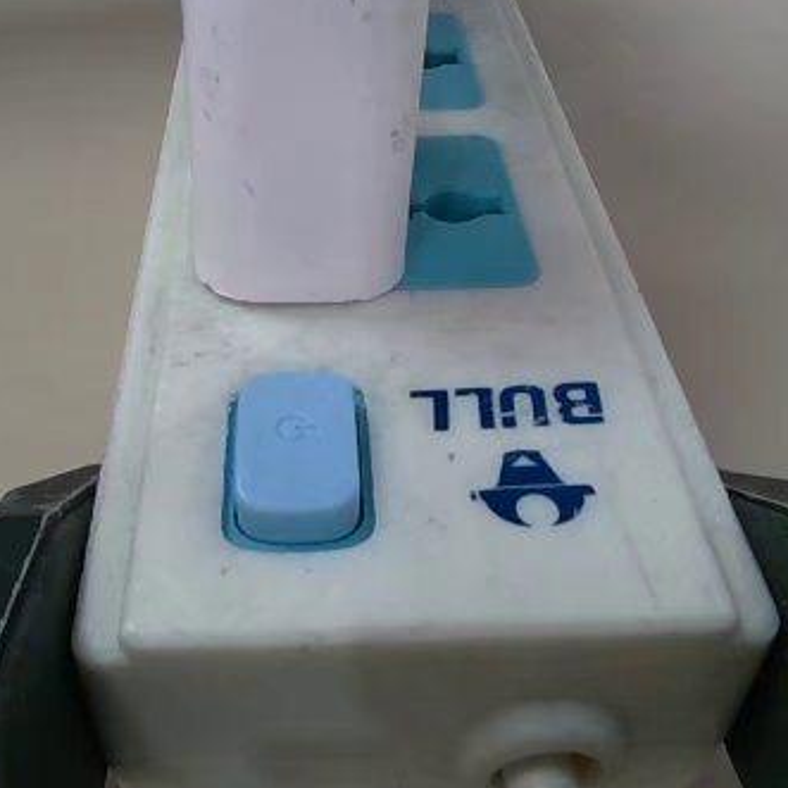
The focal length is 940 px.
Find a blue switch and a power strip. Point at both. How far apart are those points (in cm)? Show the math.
Blue switch: pixel (294, 463), depth ~ 7.8 cm
Power strip: pixel (405, 434), depth ~ 8.4 cm
Offset in the image plane ~ 1.0 cm
Depth offset = 8.4 - 7.8 = 0.6 cm
Distance = sqrt(offset in the image plane**2 + depth offset**2) = sqrt(1.0**2 + 0.6**2) = 1.2 cm
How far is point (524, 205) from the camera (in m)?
0.11
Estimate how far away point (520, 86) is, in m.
0.13
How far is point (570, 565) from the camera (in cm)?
7.4
